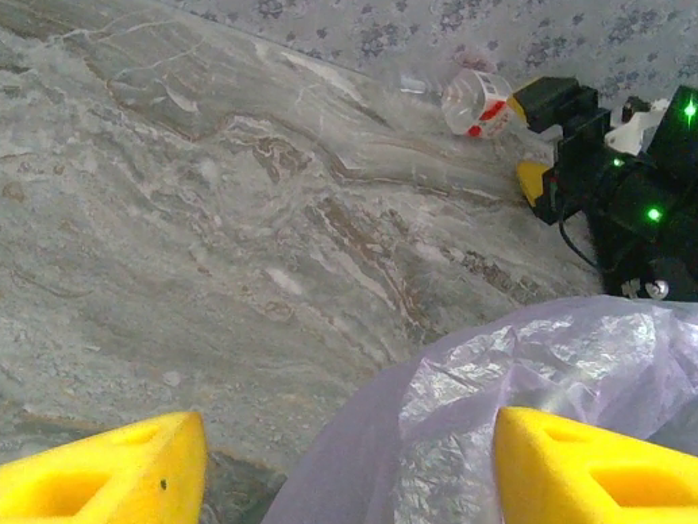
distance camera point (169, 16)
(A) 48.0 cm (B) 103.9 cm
(A)
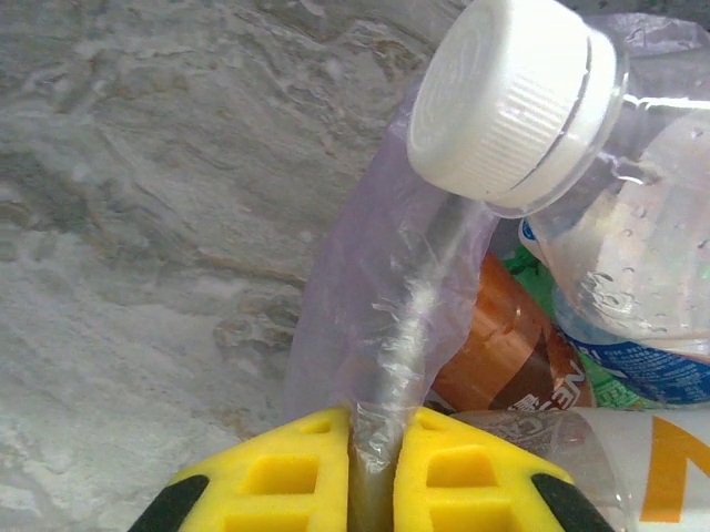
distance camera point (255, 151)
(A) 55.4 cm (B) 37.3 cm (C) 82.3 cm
(B)
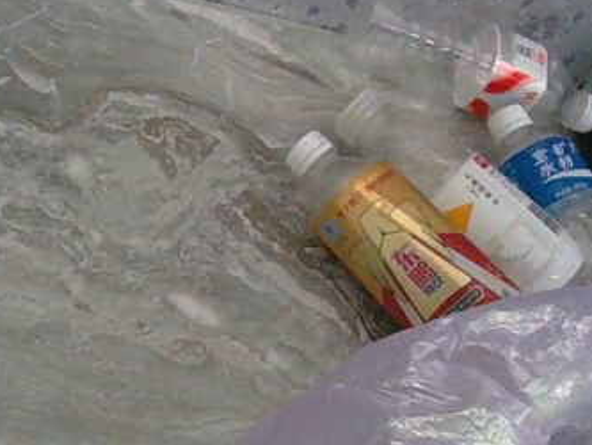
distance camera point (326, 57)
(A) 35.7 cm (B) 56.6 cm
(B)
